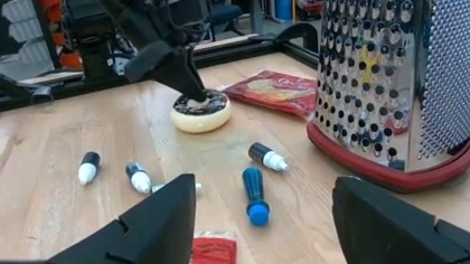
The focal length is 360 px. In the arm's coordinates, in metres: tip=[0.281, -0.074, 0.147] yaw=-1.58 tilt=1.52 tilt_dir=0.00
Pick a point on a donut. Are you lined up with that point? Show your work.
Donut: at (203, 115)
Where the gripper would land if lowered vertically: below the picture
Offset right in the picture ≈ -0.057 m
Offset up in the picture ≈ 0.341 m
Picture right, in the arm's axes = (cos(yaw), sin(yaw)) = (cos(-1.58), sin(-1.58)) = (-0.009, -1.000)
Picture up, in the arm's axes = (-sin(yaw), cos(yaw)) = (1.000, -0.009)
Move = offset right * picture right + offset up * picture up = -0.057 * (-0.009, -1.000) + 0.341 * (1.000, -0.009) = (0.342, 0.054) m
Goal = tip + move = (0.281, -0.074) + (0.342, 0.054) = (0.623, -0.020) m
Distance to move = sqrt(0.342^2 + 0.054^2) = 0.346 m
Lined up (within 0.02 m)? 0.346 >= 0.02, so no
